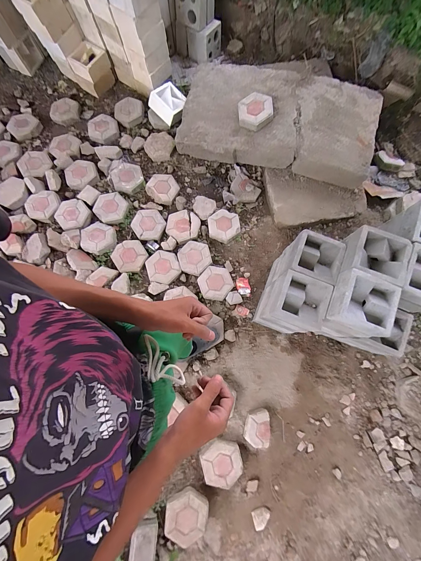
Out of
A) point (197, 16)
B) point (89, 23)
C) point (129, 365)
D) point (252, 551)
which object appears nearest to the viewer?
point (129, 365)

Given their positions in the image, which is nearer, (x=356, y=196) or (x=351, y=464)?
(x=351, y=464)

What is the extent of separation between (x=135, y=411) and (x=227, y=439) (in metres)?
1.165

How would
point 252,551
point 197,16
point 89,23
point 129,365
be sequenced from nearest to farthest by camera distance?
point 129,365 → point 252,551 → point 89,23 → point 197,16

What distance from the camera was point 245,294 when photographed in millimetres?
1480

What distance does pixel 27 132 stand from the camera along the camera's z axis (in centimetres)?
161.6

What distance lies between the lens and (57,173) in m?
1.567

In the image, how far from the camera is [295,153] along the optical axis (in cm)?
141.4

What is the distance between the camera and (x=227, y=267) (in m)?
1.511

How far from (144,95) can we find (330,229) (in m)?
1.507

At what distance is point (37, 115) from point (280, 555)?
9.552 ft

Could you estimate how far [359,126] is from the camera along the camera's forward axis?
1.374 meters

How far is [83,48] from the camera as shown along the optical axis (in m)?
1.600

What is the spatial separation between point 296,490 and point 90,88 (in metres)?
2.726

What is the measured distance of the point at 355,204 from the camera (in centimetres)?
149.7

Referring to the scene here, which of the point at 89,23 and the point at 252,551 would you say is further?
the point at 89,23

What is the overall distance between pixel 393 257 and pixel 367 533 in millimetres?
1331

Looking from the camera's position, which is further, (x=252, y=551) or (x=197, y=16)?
(x=197, y=16)

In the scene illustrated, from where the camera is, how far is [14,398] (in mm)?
181

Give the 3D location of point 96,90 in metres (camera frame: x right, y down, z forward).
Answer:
(-0.824, -1.377, 1.789)

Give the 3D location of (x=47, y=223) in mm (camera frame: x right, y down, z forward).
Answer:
(-998, -351, 1507)

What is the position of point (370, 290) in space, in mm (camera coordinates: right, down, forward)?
(602, 37, 927)

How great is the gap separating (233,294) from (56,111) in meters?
1.704
